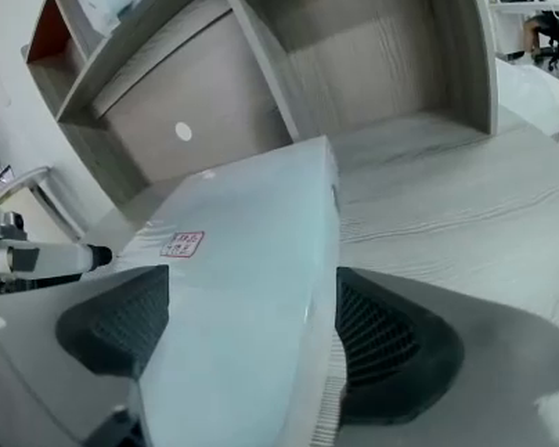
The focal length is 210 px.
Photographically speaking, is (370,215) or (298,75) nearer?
(370,215)

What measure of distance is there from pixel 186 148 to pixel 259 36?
0.377 metres

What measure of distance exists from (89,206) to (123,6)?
1.298m

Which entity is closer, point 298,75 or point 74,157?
point 298,75

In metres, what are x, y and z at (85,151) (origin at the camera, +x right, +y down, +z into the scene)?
(-0.578, -0.182, 0.442)

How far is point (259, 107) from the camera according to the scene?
35.9cm

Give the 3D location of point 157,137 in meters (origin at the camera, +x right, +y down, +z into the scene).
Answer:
(-0.332, -0.221, 0.472)

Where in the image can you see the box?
(255, 219)

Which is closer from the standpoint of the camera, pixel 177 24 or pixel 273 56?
pixel 273 56

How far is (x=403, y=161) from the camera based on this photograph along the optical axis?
0.773ft

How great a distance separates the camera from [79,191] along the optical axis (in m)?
0.895

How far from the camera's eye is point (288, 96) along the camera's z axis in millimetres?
237

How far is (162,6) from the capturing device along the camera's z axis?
0.574ft

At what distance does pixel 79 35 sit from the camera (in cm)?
17.6

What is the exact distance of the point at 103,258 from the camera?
159 millimetres

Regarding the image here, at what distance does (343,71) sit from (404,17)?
5.15 inches

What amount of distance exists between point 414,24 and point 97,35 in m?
0.581

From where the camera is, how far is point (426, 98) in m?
0.280
